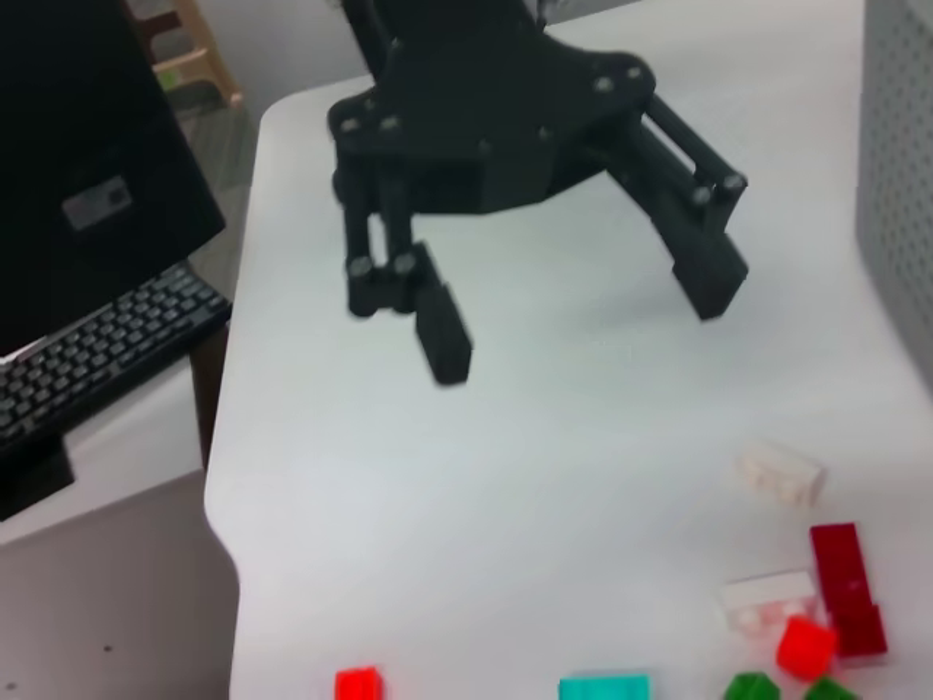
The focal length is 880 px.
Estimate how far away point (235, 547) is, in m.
0.391
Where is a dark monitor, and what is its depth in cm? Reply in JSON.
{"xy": [73, 162], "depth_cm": 64.6}
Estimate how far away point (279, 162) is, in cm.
61.7
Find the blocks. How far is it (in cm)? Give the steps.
Position in the image: (837, 576)
Edges: (829, 525), (865, 656)
Size in the image = sqrt((865 - 829)^2 + (656 - 525)^2) = 136 px
True size ≈ 4.7 cm
Depth = focal length * true size / size in the image = 880 * 4.7 / 136 = 30.4 cm
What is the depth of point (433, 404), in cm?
42.3
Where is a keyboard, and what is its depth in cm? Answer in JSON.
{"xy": [101, 359], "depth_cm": 78.8}
